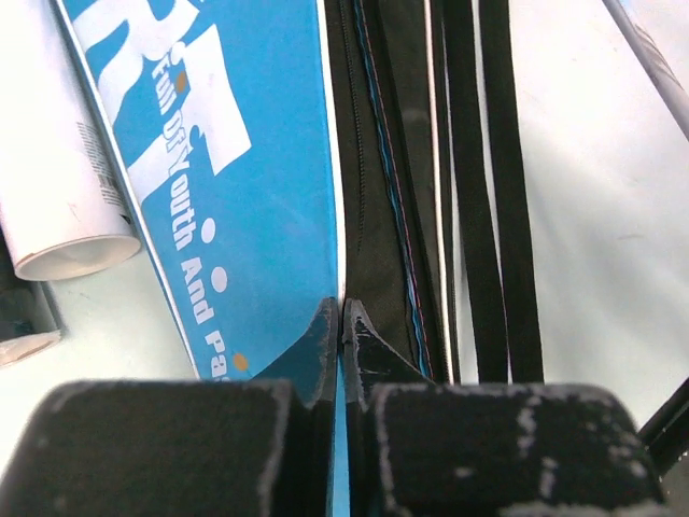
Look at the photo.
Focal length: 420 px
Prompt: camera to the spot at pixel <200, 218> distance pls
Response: 19.4 centimetres

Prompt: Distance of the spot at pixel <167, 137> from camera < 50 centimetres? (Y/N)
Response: Y

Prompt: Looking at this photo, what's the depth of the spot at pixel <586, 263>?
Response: 25.6 centimetres

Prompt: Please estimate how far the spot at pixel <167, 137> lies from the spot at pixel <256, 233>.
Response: 8.7 centimetres

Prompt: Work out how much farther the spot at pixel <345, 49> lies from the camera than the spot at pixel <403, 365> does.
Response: 18.3 centimetres

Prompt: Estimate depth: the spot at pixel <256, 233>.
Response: 17.0 centimetres

